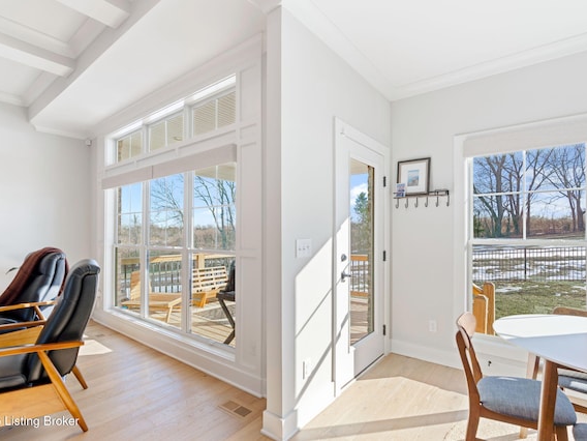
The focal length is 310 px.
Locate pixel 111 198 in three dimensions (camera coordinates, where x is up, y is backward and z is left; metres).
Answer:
(0.30, -4.27, 2.50)

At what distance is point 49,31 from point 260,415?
3532 mm

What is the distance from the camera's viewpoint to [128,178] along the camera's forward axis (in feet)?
12.1

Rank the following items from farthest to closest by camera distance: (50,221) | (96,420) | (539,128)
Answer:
(50,221) > (539,128) > (96,420)

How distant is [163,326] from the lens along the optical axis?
3443 mm

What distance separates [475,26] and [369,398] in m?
2.76

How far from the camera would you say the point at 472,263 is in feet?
9.37

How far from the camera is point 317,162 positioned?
2.20m

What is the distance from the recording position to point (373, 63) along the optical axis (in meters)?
2.66

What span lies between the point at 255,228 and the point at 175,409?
1.38 meters

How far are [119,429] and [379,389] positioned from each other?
71.9 inches

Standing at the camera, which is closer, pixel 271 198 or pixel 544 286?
pixel 271 198

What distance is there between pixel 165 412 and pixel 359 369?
1.52m

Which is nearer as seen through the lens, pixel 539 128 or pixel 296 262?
pixel 296 262

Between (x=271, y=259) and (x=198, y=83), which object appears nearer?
(x=271, y=259)

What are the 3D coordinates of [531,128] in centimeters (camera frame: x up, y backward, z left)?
(74, -252, -192)

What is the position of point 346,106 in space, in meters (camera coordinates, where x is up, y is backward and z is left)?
(0.93, -2.53, -0.43)

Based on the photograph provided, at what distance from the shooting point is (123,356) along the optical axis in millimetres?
3088

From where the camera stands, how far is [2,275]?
3875 millimetres

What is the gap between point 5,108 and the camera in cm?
393

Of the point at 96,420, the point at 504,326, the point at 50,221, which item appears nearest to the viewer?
the point at 504,326

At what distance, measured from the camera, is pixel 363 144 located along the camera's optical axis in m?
2.72

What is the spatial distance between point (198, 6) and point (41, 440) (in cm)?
284
